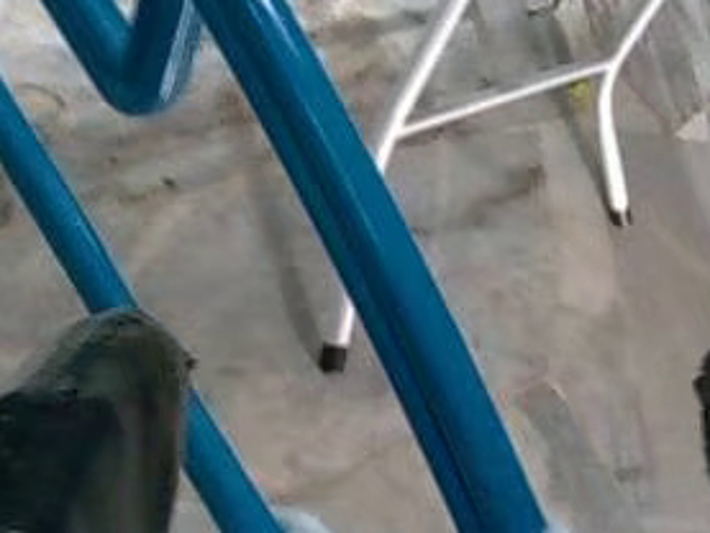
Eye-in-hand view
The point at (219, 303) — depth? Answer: It's roughly 1.015m from the lens.
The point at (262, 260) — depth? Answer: It's roughly 1.063m from the lens.
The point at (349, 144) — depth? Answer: It's roughly 0.180m from the lens.
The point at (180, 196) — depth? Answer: It's roughly 1.024m from the lens.
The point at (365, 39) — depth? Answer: It's roughly 1.232m from the lens.
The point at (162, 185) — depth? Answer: It's roughly 1.015m from the lens.
